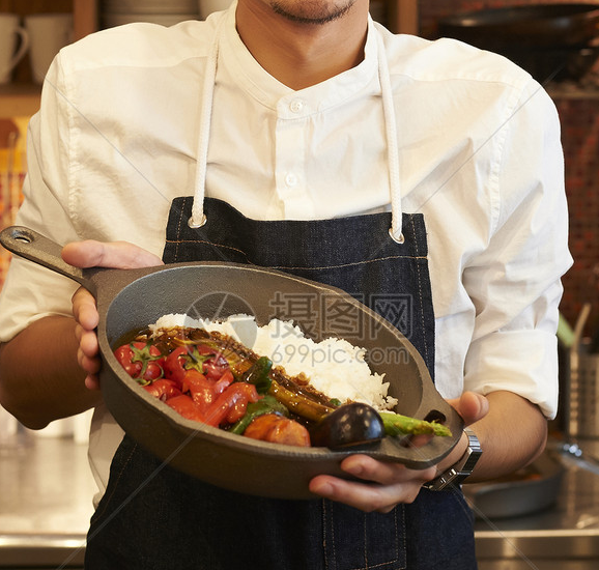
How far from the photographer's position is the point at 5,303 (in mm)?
1309

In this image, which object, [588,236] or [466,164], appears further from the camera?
[588,236]

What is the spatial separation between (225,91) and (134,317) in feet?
1.32

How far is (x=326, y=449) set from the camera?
32.9 inches

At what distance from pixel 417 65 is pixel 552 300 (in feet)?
1.18

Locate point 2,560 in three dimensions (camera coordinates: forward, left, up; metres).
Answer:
(1.86, 0.55, -0.51)

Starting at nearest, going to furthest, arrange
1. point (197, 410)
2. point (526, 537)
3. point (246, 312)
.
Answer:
point (197, 410) < point (246, 312) < point (526, 537)

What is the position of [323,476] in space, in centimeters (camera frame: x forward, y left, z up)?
(84, -2, -16)

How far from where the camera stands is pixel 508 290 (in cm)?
132

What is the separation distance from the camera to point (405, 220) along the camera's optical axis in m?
1.28

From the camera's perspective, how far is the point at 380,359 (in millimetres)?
1068

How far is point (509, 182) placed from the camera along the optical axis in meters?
1.30

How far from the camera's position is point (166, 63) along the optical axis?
1349 millimetres

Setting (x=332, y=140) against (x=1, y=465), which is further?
(x=1, y=465)

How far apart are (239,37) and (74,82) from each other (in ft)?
0.73

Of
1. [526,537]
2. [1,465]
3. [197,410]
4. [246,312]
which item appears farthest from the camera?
[1,465]

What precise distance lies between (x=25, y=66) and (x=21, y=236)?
4.82 ft

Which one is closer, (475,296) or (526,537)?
(475,296)

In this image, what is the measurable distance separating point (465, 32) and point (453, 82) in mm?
824

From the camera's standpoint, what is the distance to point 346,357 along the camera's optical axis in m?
1.09

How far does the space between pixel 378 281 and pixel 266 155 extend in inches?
8.7

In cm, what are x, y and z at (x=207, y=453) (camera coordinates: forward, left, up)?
(83, 8, -14)

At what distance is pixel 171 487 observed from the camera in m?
1.25
